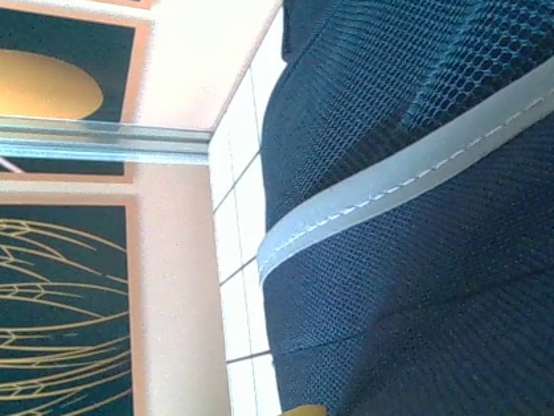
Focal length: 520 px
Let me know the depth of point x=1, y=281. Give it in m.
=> 0.679
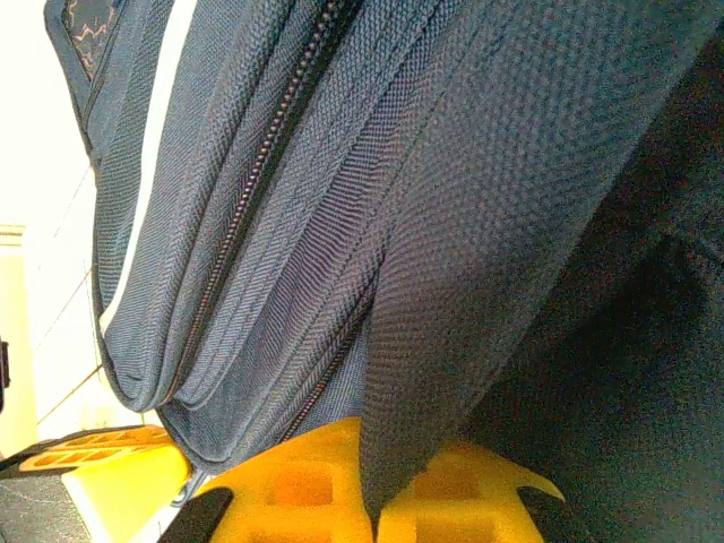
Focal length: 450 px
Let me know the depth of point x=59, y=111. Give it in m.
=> 0.542
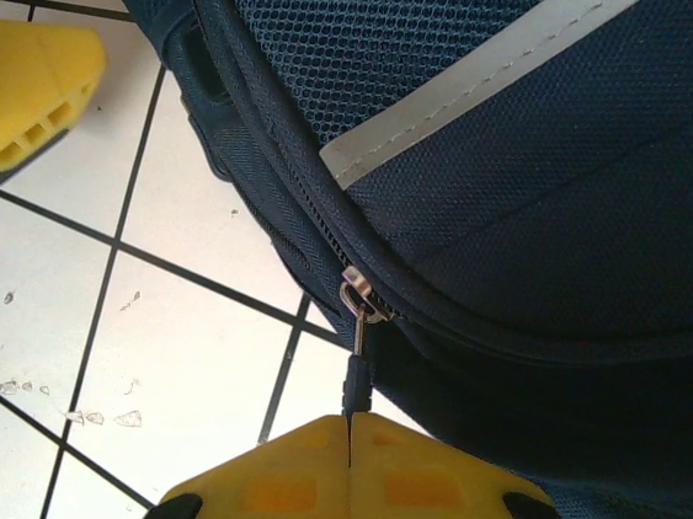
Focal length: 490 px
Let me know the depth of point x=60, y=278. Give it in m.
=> 0.231
